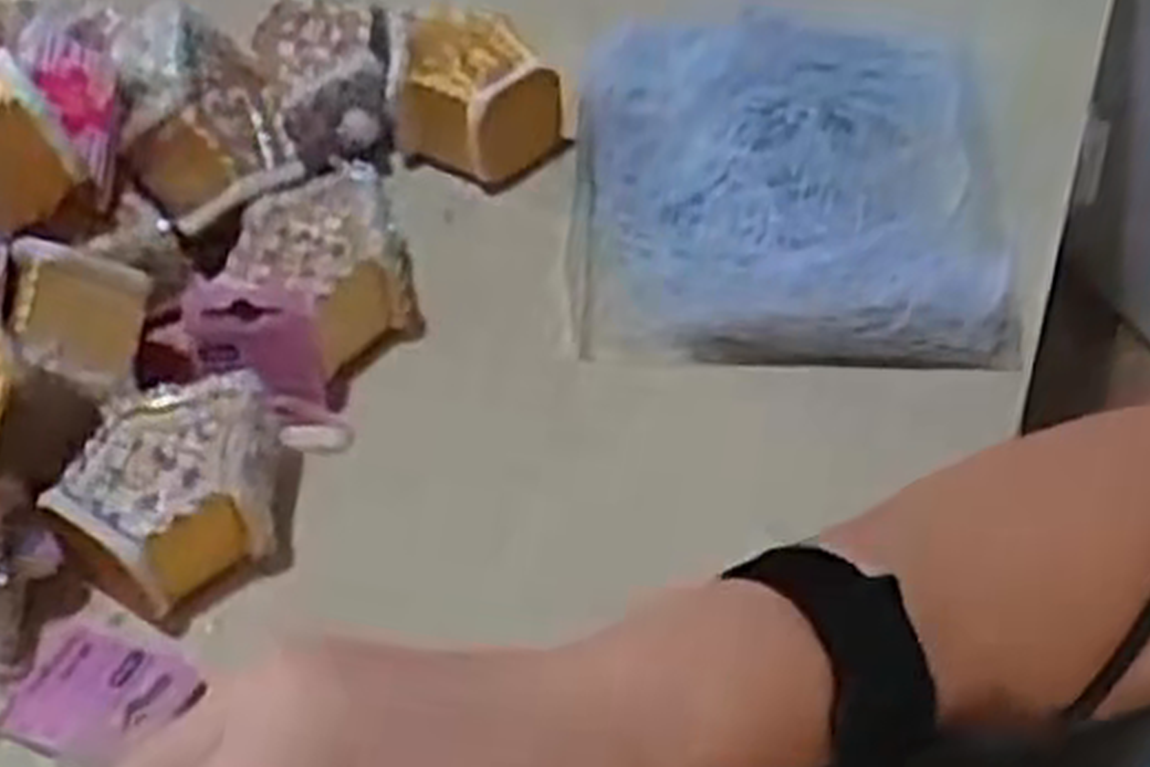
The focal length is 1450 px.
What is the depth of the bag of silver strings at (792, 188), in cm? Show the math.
Endpoints: (567, 248), (1011, 248)
Real span ≈ 19.6 cm
Span in pixels = 1011 - 567 = 444 px
Depth = focal length × real span / span in pixels = 1450 × 19.6 / 444 = 64.0 cm
